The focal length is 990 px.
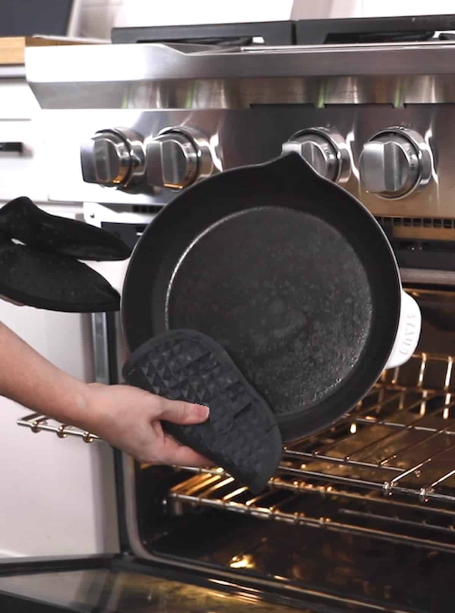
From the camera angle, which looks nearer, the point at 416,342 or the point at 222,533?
the point at 416,342

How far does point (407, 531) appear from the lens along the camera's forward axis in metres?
1.16

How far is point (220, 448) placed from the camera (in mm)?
839

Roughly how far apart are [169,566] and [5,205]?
1.33 ft

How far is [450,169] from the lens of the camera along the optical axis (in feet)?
2.72

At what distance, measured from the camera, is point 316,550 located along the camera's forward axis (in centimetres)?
110

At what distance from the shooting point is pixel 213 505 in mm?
1063

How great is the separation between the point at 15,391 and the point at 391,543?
20.2 inches

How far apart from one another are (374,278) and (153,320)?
0.72ft

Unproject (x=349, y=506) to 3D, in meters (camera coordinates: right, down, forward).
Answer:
(0.14, 0.23, 1.16)

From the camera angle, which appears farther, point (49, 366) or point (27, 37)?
point (27, 37)

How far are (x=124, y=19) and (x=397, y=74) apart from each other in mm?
928

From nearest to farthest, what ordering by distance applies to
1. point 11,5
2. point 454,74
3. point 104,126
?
point 454,74
point 104,126
point 11,5

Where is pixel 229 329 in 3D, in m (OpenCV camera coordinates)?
(0.00, 0.02, 0.88)

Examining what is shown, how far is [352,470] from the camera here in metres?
1.08

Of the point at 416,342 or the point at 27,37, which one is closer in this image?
the point at 416,342

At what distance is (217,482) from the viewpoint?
1.17 meters

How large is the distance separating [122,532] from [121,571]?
0.21ft

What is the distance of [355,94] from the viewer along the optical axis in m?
0.85

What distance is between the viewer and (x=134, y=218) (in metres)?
1.03

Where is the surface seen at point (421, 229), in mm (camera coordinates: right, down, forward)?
(170, -67, 868)

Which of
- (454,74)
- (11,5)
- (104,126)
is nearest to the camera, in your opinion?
(454,74)

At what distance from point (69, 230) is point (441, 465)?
435 millimetres
